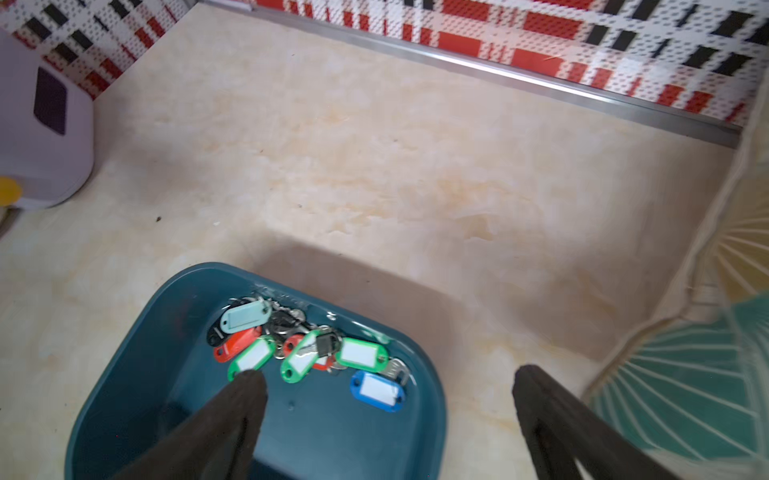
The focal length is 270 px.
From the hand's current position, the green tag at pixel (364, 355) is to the left.
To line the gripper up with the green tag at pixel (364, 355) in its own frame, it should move 0.021 m to the left and 0.110 m down.
